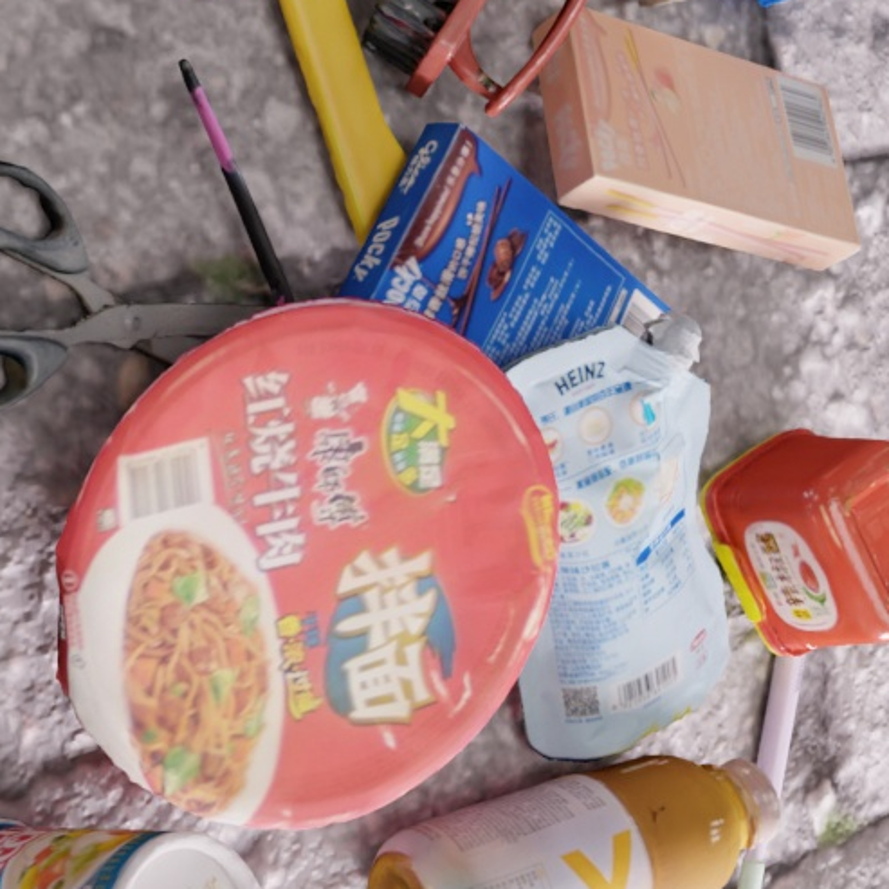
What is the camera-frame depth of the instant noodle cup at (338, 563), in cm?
60.6
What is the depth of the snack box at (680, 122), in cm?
71.1
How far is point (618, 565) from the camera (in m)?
0.664
